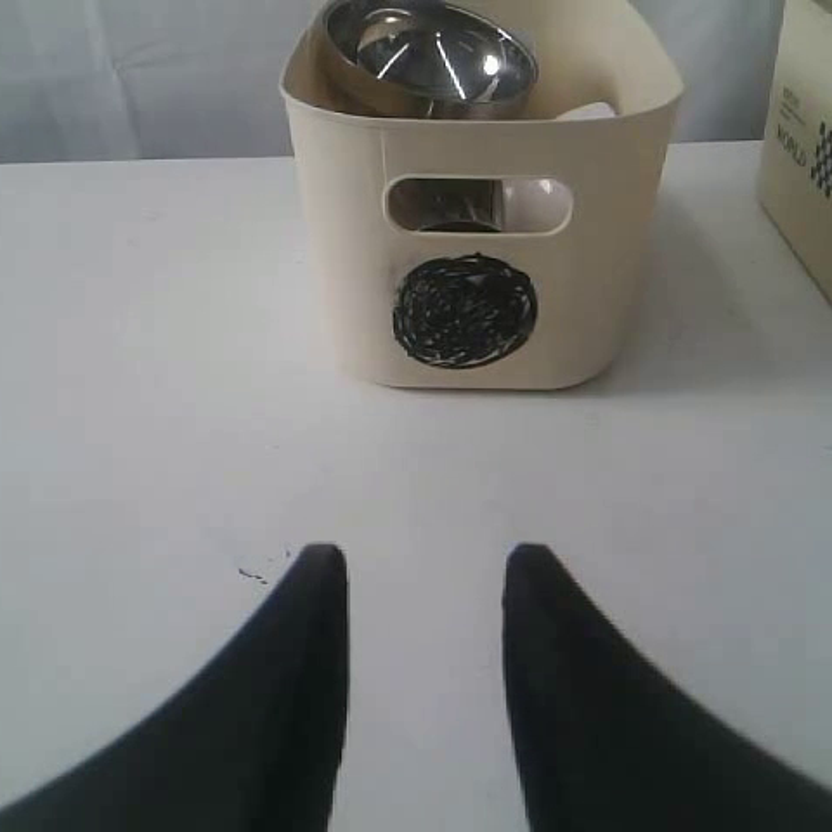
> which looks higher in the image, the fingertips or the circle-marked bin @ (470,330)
the circle-marked bin @ (470,330)
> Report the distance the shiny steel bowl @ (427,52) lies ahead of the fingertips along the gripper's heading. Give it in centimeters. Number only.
41.7
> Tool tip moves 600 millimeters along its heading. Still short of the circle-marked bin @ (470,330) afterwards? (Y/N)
N
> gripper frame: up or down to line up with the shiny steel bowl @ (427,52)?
up
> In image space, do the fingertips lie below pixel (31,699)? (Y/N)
N
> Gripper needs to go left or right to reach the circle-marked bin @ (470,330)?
right
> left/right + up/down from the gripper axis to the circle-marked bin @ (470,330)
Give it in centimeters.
right: 2.4 and down: 4.3
